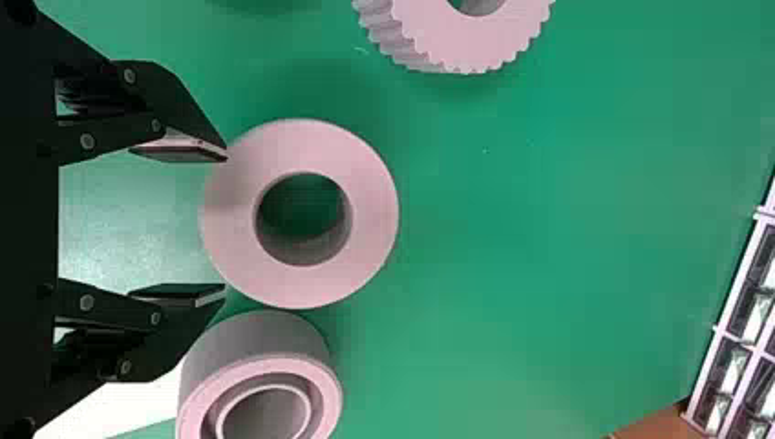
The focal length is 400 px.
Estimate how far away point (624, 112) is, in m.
0.326
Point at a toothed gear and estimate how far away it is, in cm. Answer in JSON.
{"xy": [437, 39], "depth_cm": 19.7}
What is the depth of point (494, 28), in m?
0.206
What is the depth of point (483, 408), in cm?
38.3
